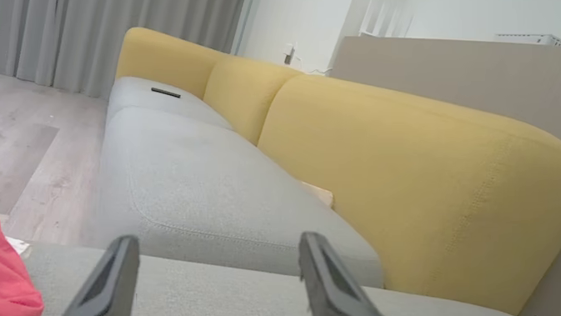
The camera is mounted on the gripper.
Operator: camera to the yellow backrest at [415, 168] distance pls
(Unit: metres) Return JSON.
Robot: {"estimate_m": 0.951}
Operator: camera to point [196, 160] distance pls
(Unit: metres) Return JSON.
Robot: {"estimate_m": 0.988}
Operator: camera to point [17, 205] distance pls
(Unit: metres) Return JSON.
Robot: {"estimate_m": 1.180}
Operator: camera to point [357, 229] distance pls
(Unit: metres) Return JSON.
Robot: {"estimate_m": 1.056}
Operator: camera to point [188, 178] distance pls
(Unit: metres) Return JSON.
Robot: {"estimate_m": 0.839}
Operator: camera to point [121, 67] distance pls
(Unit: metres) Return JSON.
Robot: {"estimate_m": 2.850}
